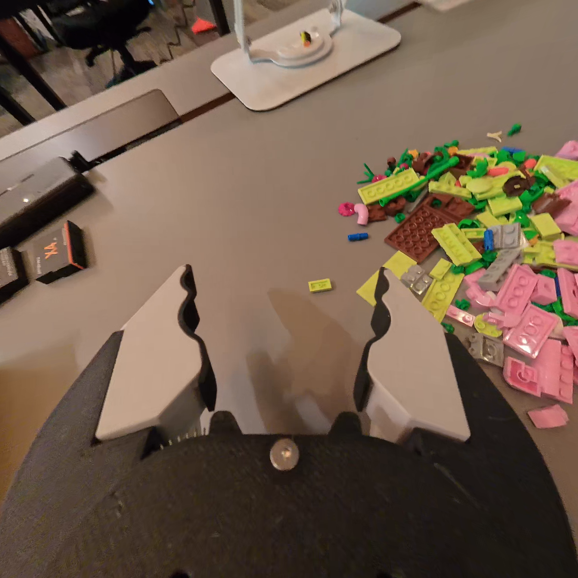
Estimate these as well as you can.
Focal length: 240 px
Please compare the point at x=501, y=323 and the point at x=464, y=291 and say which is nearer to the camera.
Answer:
the point at x=501, y=323
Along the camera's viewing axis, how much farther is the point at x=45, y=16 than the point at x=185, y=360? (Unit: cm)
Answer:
132.0 cm
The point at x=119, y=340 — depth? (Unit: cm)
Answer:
8.2 cm
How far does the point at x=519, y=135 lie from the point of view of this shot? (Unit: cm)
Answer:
21.9 cm
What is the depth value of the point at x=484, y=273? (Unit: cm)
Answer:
16.1 cm
